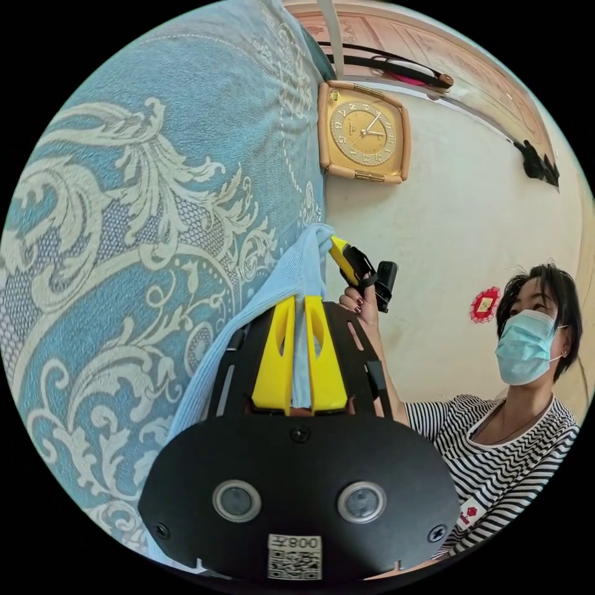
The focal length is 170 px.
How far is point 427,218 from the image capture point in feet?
2.083

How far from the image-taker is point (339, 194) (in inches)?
26.96

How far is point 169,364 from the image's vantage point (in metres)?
0.084

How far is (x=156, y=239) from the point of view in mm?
68

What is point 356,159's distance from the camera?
19.22 inches

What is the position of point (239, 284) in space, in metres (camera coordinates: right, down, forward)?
(-0.059, -0.019, 0.160)

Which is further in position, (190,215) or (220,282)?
(220,282)

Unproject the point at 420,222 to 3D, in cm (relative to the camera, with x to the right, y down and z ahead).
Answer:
(57.4, -38.8, 65.8)

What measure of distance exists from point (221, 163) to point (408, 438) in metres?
0.188

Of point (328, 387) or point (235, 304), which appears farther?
point (235, 304)

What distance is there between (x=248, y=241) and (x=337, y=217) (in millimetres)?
720

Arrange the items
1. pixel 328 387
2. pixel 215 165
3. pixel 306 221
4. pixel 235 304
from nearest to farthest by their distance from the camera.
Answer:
pixel 328 387, pixel 215 165, pixel 235 304, pixel 306 221

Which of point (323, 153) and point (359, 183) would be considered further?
point (359, 183)

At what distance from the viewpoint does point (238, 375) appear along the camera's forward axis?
71mm

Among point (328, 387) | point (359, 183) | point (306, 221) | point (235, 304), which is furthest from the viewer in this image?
point (359, 183)

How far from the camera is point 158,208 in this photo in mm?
65

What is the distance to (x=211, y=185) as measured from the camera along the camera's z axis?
0.094 meters

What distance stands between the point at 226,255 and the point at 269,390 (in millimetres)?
114

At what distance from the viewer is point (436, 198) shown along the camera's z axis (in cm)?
56.1

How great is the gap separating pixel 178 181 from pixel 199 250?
0.153 feet

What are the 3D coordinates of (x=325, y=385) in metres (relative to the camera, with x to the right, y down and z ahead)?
(0.011, 0.034, 0.069)

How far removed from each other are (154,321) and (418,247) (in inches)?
38.91

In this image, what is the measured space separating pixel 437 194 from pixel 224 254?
93.4 centimetres
